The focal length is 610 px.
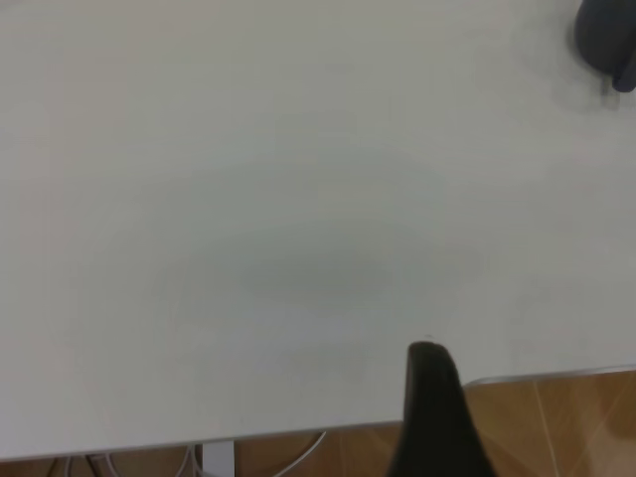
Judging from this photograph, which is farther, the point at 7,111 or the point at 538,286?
the point at 7,111

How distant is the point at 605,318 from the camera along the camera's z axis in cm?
48.8

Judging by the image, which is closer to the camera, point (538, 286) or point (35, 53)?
point (538, 286)

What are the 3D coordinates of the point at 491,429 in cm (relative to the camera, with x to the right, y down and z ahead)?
(35.4, 39.2, 130.3)

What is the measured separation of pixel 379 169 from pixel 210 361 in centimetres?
22.3

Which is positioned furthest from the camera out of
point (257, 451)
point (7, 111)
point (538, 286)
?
point (257, 451)

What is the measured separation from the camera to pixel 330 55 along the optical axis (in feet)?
1.979

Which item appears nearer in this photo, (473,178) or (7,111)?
(473,178)

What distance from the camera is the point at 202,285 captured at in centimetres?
50.3

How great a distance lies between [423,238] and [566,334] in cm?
13.6

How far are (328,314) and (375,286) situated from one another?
45 millimetres

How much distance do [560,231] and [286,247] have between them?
9.18 inches

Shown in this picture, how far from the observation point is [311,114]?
57.4cm

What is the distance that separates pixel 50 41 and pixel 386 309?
430mm

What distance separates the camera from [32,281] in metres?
0.506

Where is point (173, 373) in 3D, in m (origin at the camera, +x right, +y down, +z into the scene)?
(-0.117, 0.099, 0.474)

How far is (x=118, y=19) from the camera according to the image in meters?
0.625

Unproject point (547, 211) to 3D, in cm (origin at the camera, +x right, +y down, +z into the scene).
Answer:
(19.2, -3.0, 52.9)

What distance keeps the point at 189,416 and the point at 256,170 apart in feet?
0.721

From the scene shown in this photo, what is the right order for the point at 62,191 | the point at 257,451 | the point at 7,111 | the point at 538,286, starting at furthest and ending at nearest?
the point at 257,451, the point at 7,111, the point at 62,191, the point at 538,286

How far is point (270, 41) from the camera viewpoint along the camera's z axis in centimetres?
61.1

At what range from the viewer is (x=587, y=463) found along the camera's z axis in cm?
128.1

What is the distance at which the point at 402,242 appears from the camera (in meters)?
0.517
